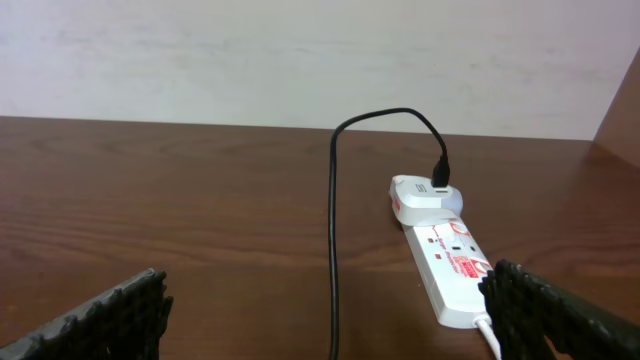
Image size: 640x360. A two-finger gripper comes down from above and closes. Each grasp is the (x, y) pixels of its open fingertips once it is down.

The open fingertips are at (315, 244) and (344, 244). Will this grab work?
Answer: Yes

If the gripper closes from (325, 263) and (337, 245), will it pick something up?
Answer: No

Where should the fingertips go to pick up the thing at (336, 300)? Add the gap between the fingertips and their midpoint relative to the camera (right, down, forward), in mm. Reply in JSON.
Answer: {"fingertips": [[317, 254], [345, 254]], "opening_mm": 28, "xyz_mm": [14, 75, 322]}

